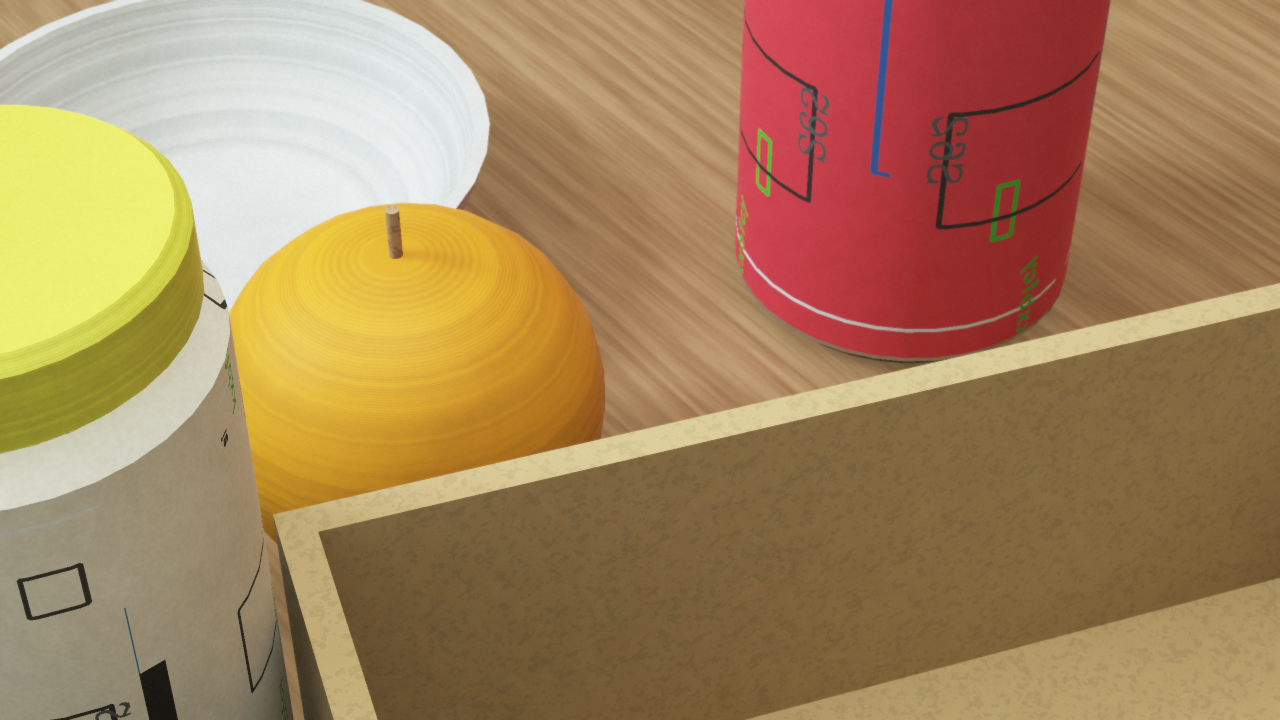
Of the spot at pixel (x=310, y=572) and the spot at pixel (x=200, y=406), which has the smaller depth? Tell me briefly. the spot at pixel (x=200, y=406)
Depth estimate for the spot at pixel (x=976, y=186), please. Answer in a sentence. That's 17.5 inches.
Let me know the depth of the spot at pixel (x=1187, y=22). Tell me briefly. Around 22.9 inches.
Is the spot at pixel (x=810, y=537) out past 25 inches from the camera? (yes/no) No.
